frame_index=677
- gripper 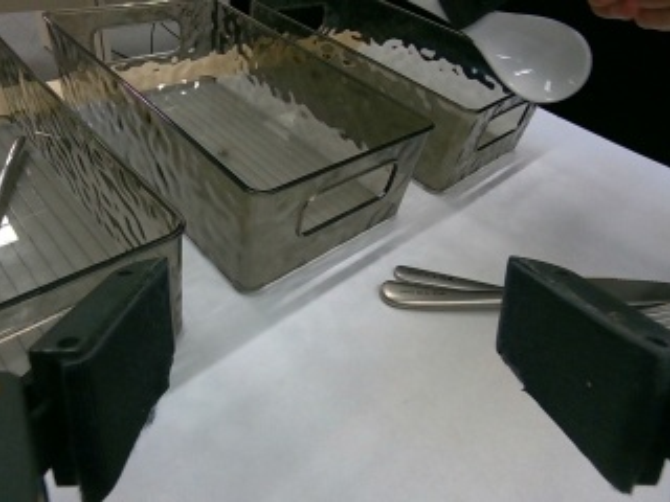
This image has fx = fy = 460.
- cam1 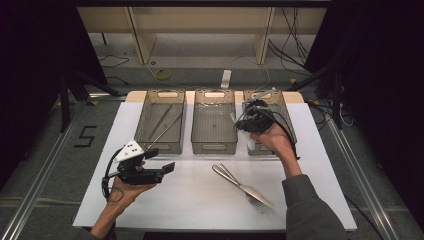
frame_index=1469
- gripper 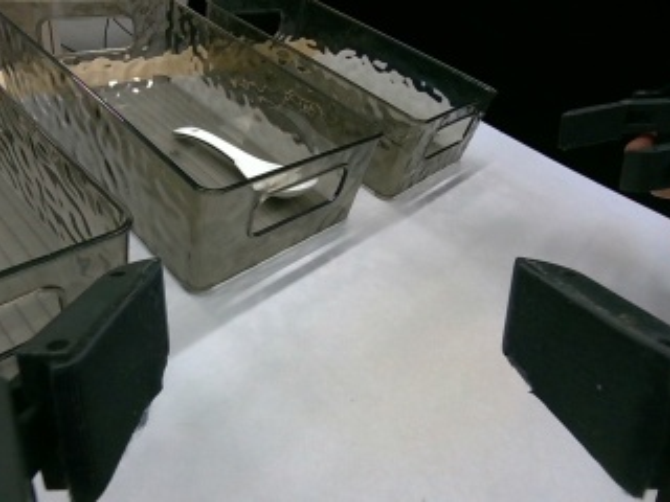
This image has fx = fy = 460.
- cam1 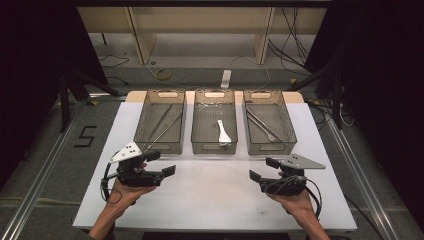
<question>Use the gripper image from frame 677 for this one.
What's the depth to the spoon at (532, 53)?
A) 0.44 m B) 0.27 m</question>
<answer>B</answer>
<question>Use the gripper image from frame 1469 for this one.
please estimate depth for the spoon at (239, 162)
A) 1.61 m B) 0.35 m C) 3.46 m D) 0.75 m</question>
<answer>B</answer>
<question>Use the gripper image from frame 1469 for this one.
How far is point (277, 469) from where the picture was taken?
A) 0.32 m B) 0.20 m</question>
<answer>B</answer>
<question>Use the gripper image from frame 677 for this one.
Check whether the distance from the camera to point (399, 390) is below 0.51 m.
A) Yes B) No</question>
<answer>A</answer>
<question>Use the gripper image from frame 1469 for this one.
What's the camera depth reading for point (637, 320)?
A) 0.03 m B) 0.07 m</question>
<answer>B</answer>
